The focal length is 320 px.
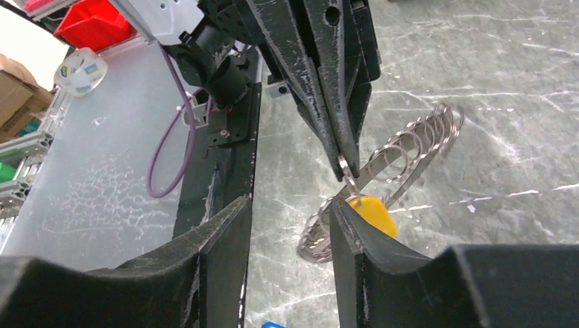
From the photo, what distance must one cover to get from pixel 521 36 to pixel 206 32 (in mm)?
400

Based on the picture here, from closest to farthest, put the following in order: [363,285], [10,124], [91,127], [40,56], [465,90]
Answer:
[363,285] → [465,90] → [91,127] → [10,124] → [40,56]

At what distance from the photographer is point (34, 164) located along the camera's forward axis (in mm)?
701

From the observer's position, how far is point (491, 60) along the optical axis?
1.291 feet

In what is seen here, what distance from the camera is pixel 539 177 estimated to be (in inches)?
12.16

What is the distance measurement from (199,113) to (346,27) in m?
0.416

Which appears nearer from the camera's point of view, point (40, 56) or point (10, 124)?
point (10, 124)

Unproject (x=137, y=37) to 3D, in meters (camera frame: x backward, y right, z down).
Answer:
(-0.800, -0.371, -0.308)

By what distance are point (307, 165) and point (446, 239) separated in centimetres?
18.8

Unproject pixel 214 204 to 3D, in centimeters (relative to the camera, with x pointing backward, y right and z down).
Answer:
(-45.0, -10.2, 5.6)

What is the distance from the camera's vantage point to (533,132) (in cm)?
33.2

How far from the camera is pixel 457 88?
1.288ft

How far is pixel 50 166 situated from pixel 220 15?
1.882ft

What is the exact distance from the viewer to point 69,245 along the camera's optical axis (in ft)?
1.729

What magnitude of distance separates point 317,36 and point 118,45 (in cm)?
82.9

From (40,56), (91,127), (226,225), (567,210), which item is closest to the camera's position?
(226,225)

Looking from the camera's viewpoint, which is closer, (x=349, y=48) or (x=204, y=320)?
(x=204, y=320)

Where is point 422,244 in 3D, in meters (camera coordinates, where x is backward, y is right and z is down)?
(-0.323, 0.135, 0.082)

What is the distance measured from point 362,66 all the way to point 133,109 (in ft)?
1.884

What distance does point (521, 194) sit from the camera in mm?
308

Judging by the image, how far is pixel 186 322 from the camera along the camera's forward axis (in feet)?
0.214

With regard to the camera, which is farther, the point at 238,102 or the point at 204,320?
the point at 238,102

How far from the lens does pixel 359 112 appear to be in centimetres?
19.4
